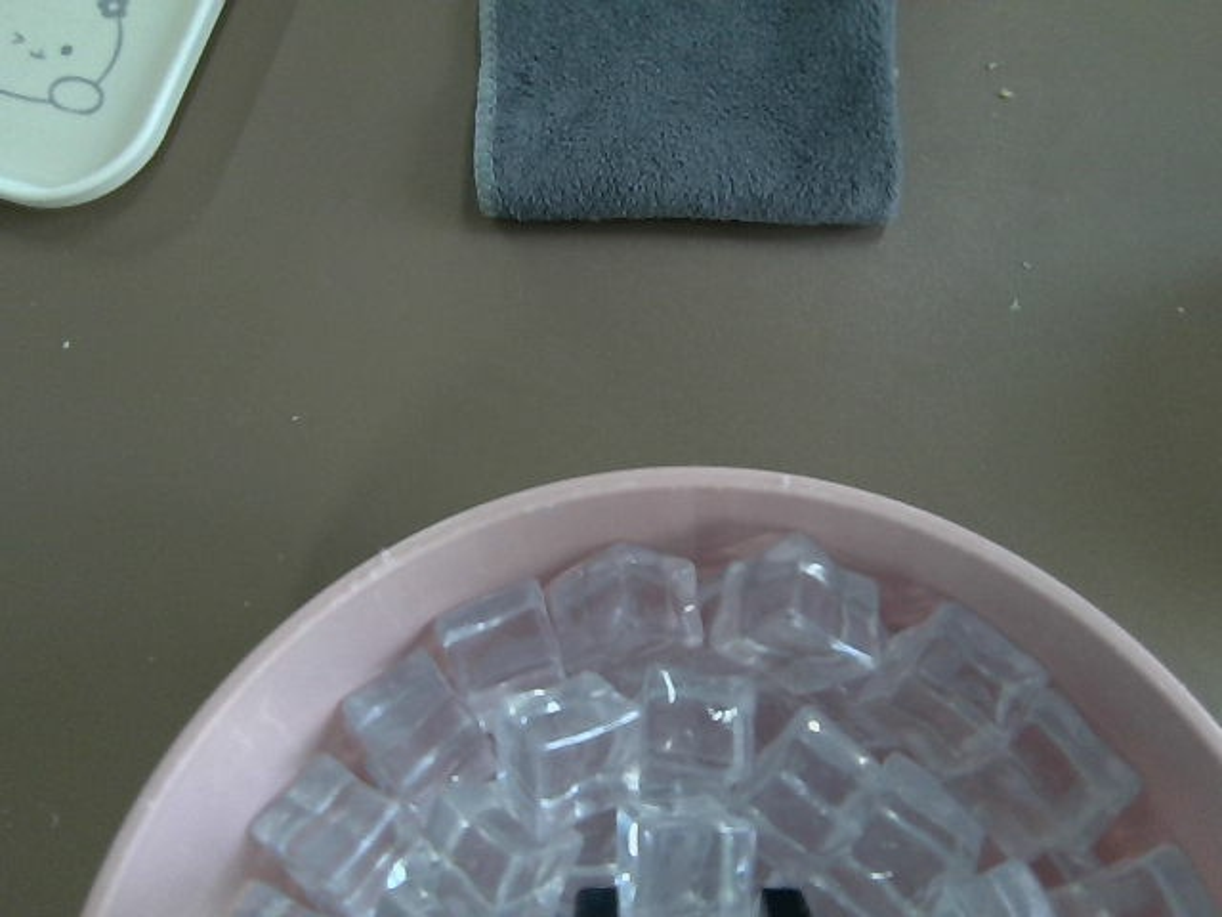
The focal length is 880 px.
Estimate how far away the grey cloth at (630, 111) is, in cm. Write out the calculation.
Real size ≈ 12.0 cm
Opposite edges: (478, 111), (894, 111)
Size in pixels = 894 - 478 = 416 px
Distance = focal length · real size / size in pixels = 880 · 12.0 / 416 = 25.4 cm
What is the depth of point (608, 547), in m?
0.173
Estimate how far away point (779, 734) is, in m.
0.174
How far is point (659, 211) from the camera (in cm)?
25.7
